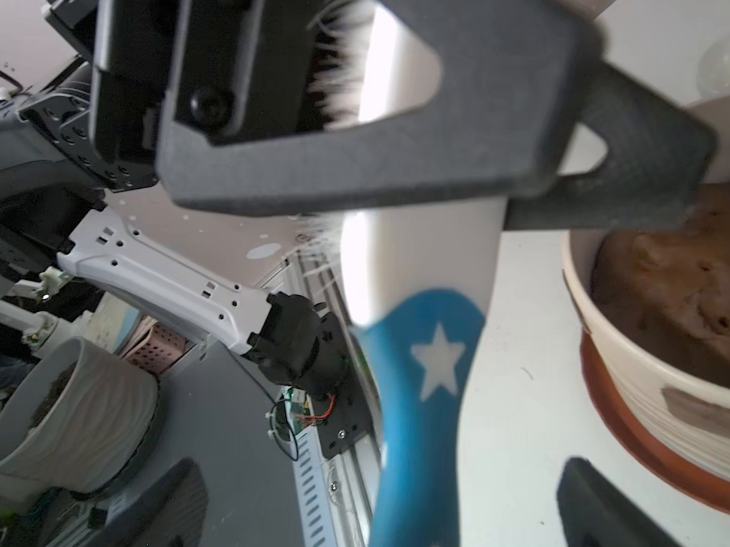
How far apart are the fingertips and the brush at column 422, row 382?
Approximately 38 millimeters.

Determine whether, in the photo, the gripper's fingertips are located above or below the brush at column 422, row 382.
Below.

